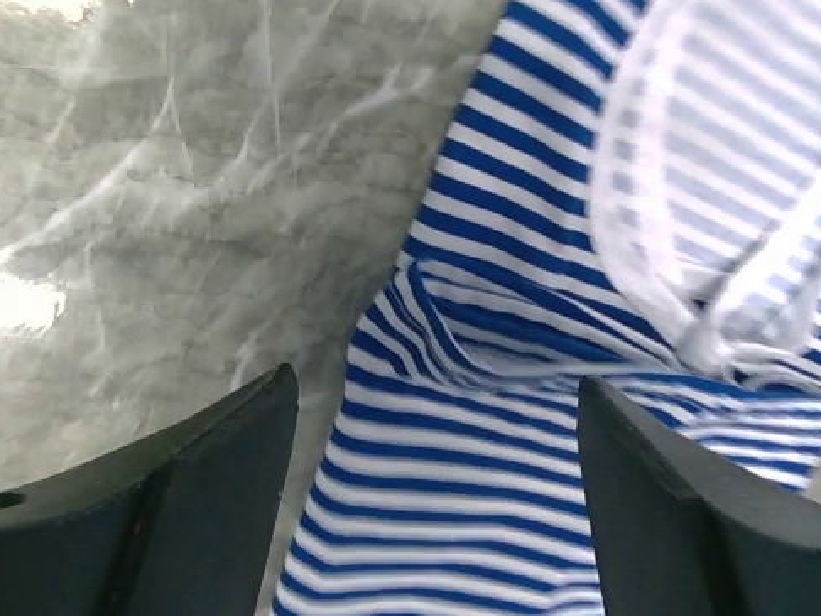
(1) how far ahead of the gripper tips is the striped cloth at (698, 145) along its axis
Solution: Something like 10.1 cm.
(2) Which direction and how far sideways to align the fingertips with the striped cloth?
Solution: Roughly 8.3 cm right.
